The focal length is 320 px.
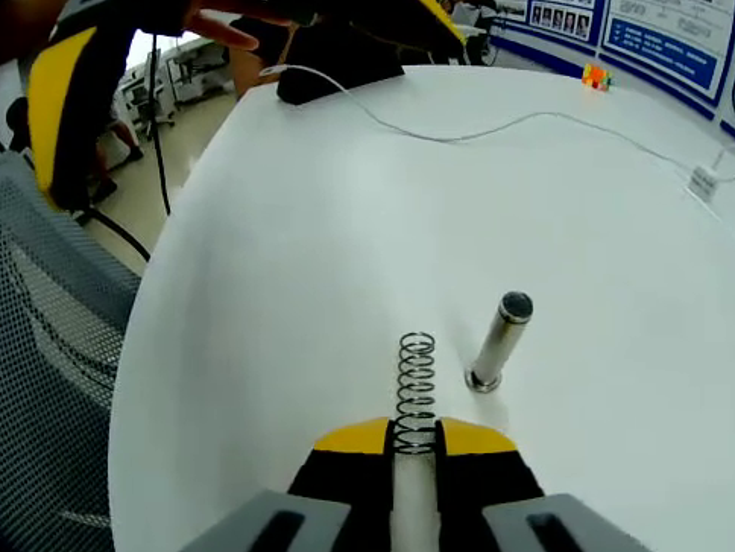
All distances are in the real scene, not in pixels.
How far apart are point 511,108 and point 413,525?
0.463 metres

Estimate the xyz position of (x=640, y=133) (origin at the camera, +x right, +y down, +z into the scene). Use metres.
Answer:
(0.435, -0.238, 0.342)

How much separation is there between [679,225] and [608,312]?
172 millimetres

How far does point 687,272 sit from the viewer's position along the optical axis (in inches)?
6.11

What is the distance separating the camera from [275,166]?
11.19 inches

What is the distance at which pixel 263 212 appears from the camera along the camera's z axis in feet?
0.772

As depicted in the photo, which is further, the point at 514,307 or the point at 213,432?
the point at 213,432

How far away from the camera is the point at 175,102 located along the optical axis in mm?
3472

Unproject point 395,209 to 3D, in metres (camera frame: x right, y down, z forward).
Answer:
(0.019, -0.047, 0.223)

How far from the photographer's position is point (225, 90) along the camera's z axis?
362.9 centimetres

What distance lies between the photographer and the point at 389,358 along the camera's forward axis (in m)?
0.147

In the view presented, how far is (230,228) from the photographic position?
226mm

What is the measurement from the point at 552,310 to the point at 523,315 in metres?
0.084

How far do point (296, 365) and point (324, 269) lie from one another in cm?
6.2

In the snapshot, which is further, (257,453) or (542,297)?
(542,297)

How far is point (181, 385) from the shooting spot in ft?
0.472

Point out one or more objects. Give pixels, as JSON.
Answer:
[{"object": "table", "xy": [656, 504]}]

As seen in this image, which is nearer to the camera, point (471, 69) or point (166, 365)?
point (166, 365)
